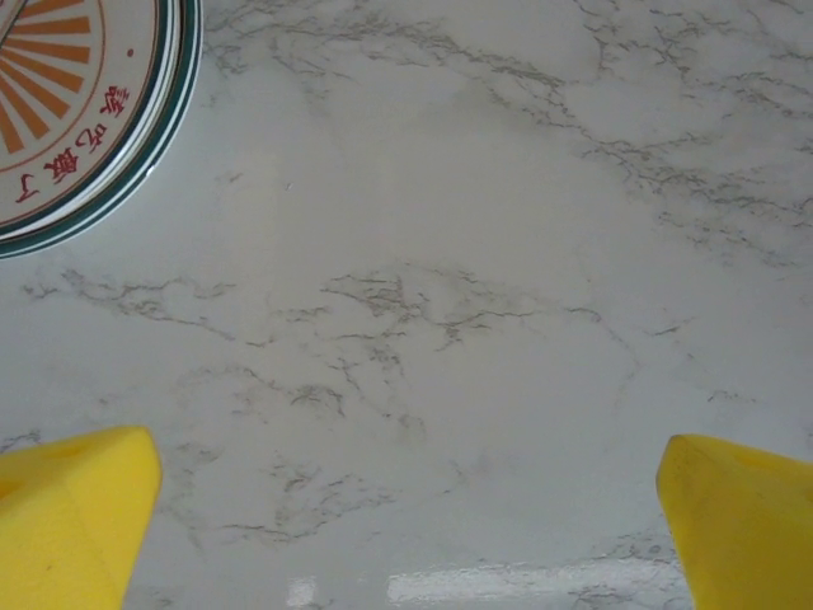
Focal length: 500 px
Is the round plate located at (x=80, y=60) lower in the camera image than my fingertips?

No.

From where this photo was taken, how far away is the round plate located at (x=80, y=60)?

19.7 centimetres.

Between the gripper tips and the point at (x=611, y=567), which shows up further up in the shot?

The gripper tips.

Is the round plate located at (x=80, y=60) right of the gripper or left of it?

Left.

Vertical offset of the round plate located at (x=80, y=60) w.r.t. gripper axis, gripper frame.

6.0 centimetres up.

